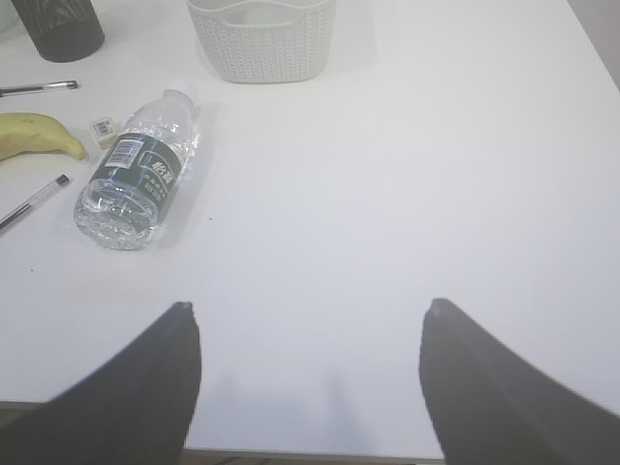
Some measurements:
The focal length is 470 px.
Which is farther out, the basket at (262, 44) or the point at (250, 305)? basket at (262, 44)
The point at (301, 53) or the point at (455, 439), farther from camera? point at (301, 53)
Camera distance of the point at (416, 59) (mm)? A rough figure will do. 548
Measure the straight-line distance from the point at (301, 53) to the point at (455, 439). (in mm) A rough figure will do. 452
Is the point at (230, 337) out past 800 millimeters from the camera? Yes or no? No.
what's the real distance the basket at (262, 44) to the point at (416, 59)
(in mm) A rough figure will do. 183
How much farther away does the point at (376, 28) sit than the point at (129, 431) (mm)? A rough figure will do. 512
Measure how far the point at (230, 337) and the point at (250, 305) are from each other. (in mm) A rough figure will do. 28
